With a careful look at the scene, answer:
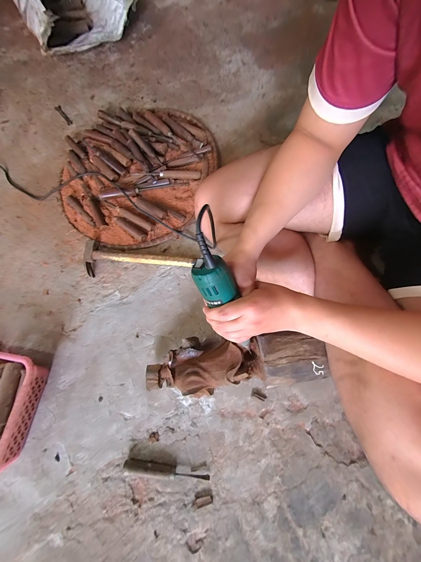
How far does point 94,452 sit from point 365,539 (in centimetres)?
53.4

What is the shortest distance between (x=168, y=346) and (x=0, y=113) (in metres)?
0.99

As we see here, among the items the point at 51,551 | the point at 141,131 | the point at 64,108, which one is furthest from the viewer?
the point at 64,108

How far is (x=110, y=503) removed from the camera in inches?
17.60

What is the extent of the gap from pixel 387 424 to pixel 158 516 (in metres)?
0.46

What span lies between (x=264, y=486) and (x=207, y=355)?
0.27m

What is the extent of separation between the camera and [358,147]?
1.354 feet

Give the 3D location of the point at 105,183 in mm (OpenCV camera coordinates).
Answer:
(-319, -298, 644)

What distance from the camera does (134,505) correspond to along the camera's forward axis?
44.6 centimetres

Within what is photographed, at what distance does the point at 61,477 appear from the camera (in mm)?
462

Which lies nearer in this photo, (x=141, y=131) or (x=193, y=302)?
(x=193, y=302)

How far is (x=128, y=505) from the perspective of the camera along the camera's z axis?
446 mm

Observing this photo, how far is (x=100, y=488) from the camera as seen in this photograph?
1.489 ft

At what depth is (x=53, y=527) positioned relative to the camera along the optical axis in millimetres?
439

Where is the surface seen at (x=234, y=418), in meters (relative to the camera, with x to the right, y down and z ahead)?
(0.050, 0.291, 0.476)

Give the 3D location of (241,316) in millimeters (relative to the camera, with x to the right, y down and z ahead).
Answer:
(43, 47, 304)

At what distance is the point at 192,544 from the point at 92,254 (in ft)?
2.12

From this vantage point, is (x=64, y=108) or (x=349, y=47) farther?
(x=64, y=108)

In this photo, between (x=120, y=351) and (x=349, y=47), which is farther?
(x=120, y=351)

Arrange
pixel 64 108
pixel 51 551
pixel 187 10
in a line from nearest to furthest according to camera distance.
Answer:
pixel 51 551, pixel 64 108, pixel 187 10

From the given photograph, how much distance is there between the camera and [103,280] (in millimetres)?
589

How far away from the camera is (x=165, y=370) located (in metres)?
0.46

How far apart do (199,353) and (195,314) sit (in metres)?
0.11
